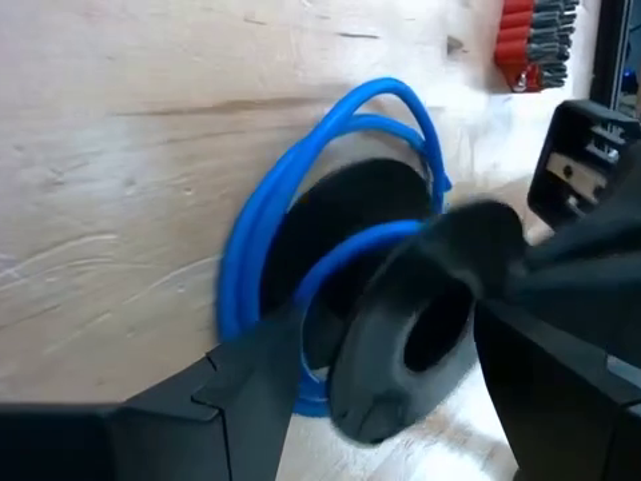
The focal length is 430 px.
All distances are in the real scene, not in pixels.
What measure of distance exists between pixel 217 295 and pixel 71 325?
0.03 m

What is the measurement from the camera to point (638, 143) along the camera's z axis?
148mm

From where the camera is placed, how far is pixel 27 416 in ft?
0.12

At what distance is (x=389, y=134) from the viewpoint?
16.1 cm

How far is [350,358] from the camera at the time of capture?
3.74 inches

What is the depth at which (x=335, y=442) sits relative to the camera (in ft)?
0.54

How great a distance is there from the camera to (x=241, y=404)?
65 millimetres

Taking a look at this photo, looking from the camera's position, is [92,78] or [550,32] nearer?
[92,78]

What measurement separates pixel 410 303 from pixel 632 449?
0.06 meters

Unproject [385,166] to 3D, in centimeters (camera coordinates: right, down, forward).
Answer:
(2.4, -2.7, 15.7)

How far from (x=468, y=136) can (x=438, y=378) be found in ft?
0.49

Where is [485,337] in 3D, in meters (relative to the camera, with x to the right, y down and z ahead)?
(0.036, 0.021, 0.092)

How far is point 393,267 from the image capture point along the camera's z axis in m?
0.10

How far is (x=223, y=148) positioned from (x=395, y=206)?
0.246 feet

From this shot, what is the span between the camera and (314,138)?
11.7 centimetres

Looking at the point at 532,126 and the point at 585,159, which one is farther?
the point at 532,126

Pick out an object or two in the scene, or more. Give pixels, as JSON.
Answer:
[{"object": "thin blue cord", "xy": [293, 175]}]

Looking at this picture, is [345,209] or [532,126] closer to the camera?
[345,209]
